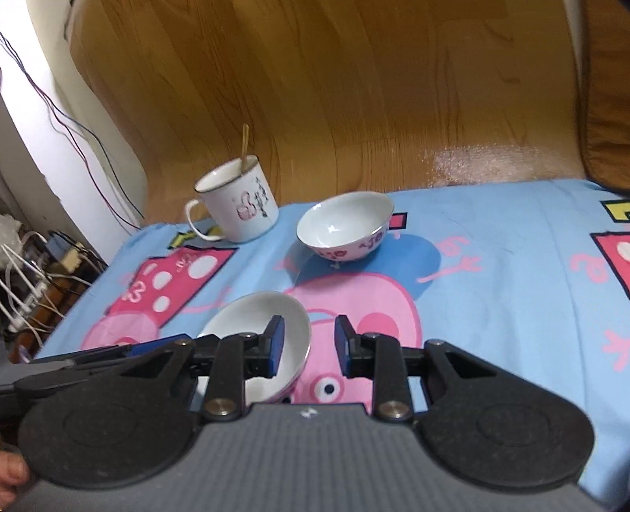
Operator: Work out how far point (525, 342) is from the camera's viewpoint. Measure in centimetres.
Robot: I'd estimate 14.4 centimetres.
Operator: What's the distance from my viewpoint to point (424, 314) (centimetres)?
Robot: The camera is 19.5 centimetres from point (424, 314).
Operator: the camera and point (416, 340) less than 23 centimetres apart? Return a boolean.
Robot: true
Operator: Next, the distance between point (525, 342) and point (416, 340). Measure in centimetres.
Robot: Roughly 7.7 centimetres.
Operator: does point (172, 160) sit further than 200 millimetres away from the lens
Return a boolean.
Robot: true
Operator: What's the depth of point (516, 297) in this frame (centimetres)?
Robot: I'd say 17.1 centimetres.
